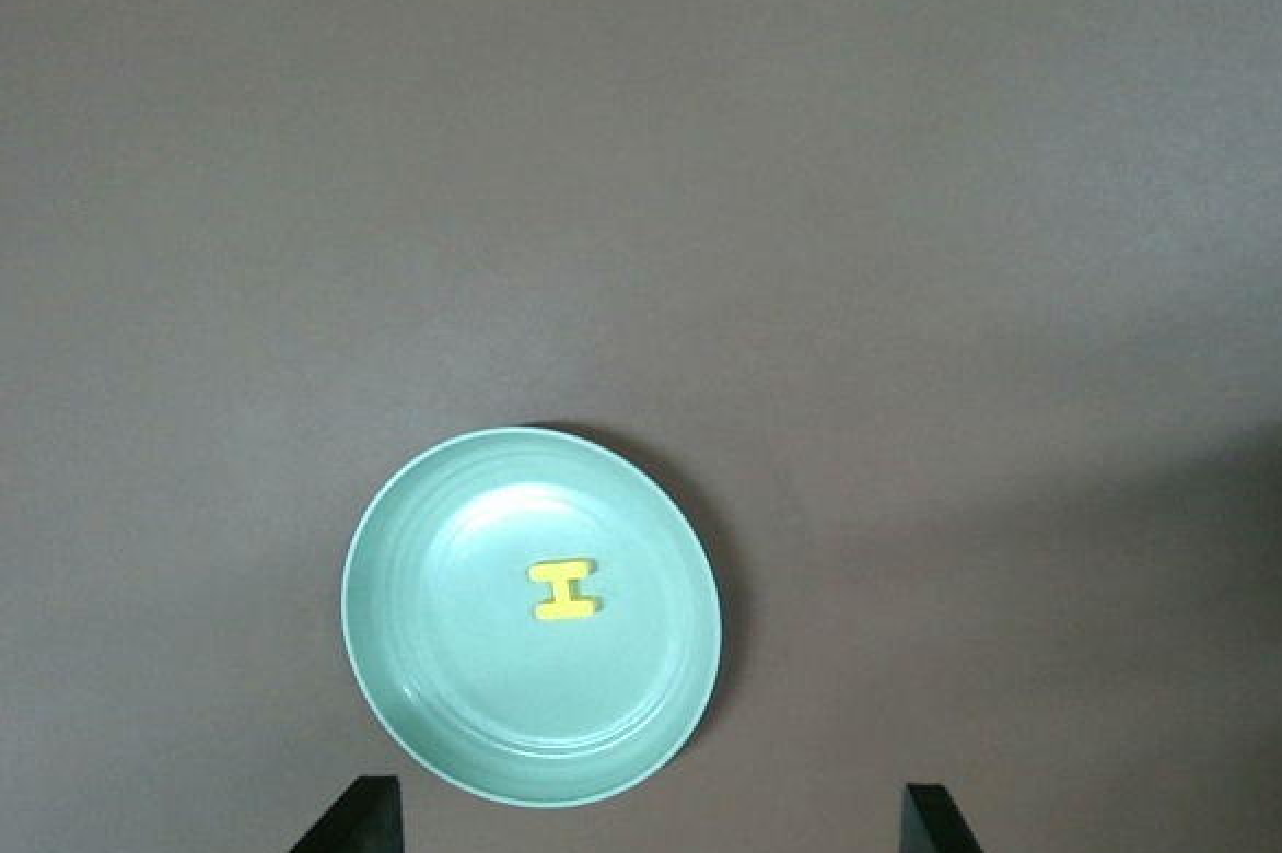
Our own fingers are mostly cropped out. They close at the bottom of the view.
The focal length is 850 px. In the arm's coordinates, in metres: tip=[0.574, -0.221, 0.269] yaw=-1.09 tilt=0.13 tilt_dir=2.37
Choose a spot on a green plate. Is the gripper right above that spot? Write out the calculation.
Green plate: pixel (418, 694)
Where the gripper would land: (751, 558)
Offset right in the picture ≈ -0.181 m
Offset up in the picture ≈ -0.074 m
Picture right, in the arm's axes = (cos(yaw), sin(yaw)) = (cos(-1.09), sin(-1.09)) = (0.462, -0.887)
Picture up, in the arm's axes = (-sin(yaw), cos(yaw)) = (0.887, 0.462)
Move = offset right · picture right + offset up · picture up = -0.181 · (0.462, -0.887) + (-0.074) · (0.887, 0.462) = (-0.149, 0.126) m
New position = tip + move = (0.574, -0.221) + (-0.149, 0.126) = (0.425, -0.095) m
Distance to move = √((-0.149)² + 0.126²) = 0.195 m
Lined up (within 0.02 m)? 0.195 ≥ 0.02, so no
